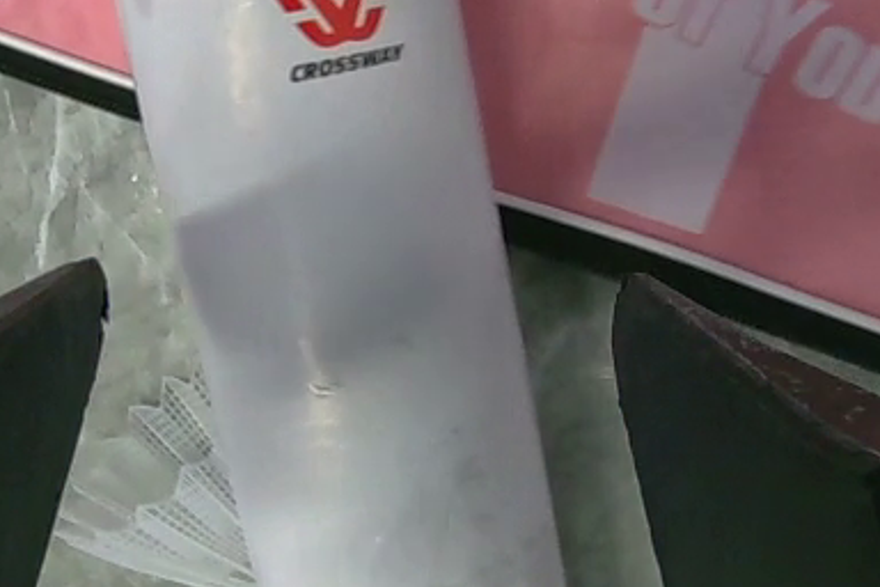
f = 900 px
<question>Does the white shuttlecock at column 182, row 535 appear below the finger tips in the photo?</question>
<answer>Yes.</answer>
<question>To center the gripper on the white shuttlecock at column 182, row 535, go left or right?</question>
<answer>Left.</answer>
